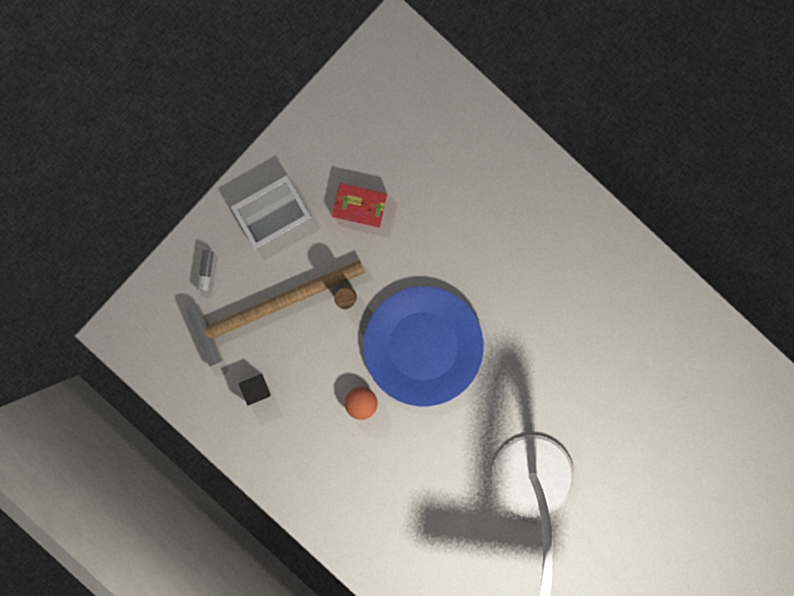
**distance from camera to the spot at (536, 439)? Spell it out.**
three hundred five centimetres

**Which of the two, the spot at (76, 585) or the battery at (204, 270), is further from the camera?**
the spot at (76, 585)

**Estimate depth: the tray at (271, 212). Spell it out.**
three hundred five centimetres

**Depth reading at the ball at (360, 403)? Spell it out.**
three hundred one centimetres

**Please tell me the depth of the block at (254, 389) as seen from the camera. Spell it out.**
three hundred three centimetres

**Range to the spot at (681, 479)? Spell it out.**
three hundred seven centimetres

